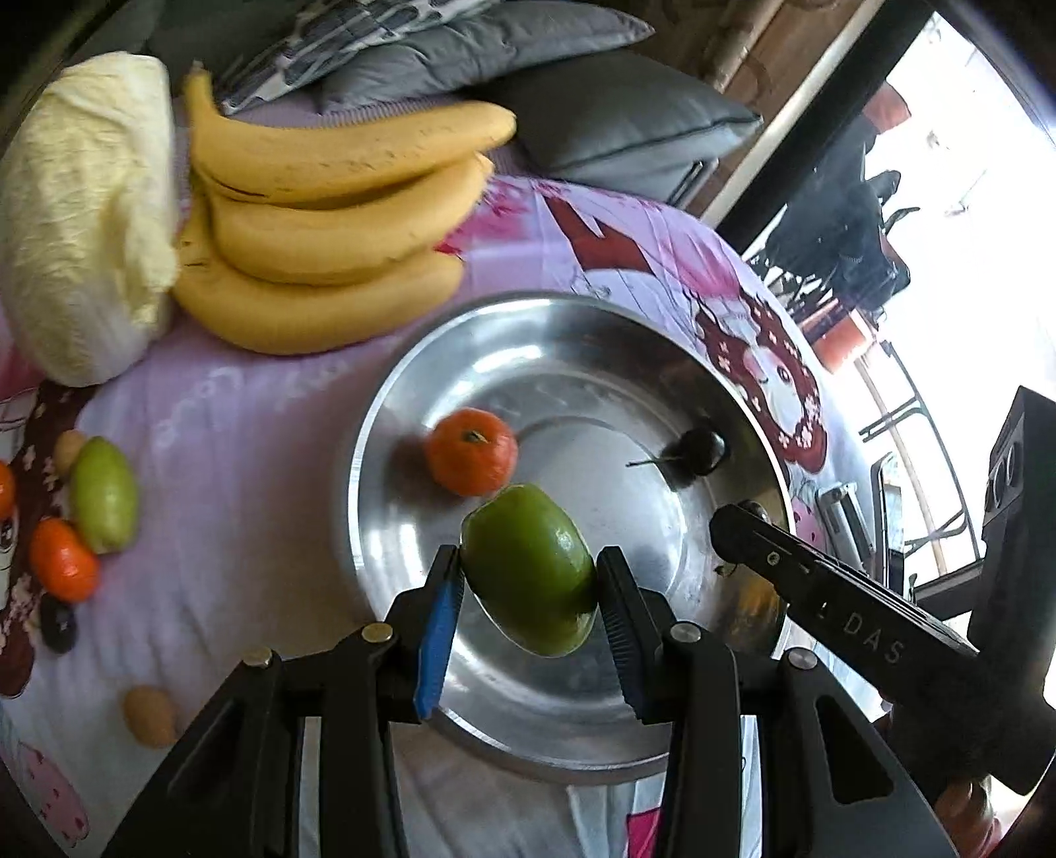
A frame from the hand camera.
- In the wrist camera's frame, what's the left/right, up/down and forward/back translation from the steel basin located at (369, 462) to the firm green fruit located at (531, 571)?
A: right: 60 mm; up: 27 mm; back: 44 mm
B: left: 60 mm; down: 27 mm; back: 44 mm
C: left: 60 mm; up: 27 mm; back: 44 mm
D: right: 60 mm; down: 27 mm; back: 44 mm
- D
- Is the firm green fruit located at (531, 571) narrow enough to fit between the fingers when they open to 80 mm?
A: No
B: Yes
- B
